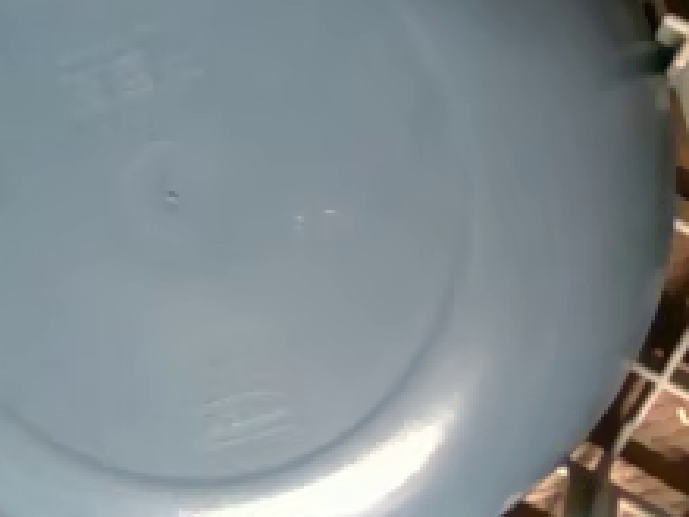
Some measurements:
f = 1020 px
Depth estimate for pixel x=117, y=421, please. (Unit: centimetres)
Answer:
21.3 cm
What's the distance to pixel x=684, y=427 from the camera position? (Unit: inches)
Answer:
10.8 in
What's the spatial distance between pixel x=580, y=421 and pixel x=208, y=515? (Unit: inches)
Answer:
3.2 in
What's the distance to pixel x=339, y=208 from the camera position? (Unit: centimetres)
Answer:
19.5 cm
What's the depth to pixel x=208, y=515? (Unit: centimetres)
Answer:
21.5 cm
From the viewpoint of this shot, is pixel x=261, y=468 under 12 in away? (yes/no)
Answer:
yes
